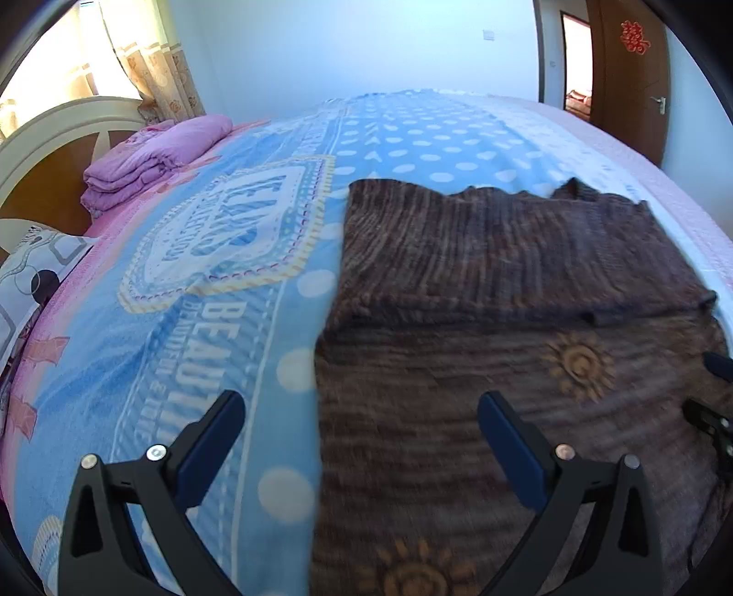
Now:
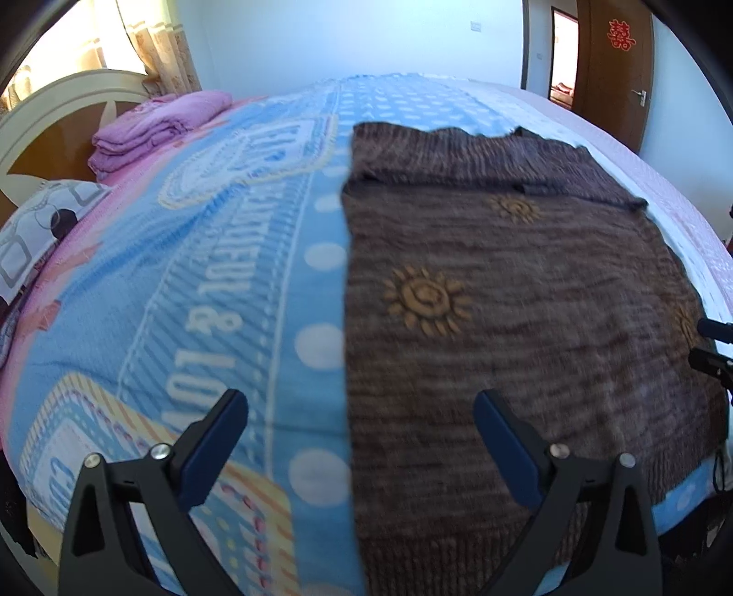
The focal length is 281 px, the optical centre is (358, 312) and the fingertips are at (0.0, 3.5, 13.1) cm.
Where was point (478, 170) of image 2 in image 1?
[531, 281]
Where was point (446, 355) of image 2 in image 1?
out of view
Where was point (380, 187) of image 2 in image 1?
[378, 333]
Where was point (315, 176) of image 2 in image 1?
[285, 294]
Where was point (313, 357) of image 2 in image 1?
out of view
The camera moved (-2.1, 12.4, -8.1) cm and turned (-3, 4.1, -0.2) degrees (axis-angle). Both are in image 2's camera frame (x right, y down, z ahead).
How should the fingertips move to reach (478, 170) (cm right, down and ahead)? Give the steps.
Same point in image 1: (531, 281)
Lens distortion: too large to triangulate
Estimated depth ≈ 25.2 cm
Right of the camera ≈ 12.8 cm
Down from the camera ≈ -15.2 cm
Offset = (right, down, depth) - fingertips = (12.8, -15.2, 25.2) - (0.0, 3.5, 13.1) = (12.8, -18.7, 12.1) cm
Would closing now pinch that exact spot? no
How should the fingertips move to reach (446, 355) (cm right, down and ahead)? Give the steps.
Same point in image 1: out of view, so can't triangulate
Estimated depth ≈ 14.2 cm
Right of the camera ≈ 4.7 cm
Down from the camera ≈ 2.3 cm
Offset = (right, down, depth) - fingertips = (4.7, 2.3, 14.2) - (0.0, 3.5, 13.1) = (4.7, -1.2, 1.1) cm
Would closing now pinch that exact spot? maybe
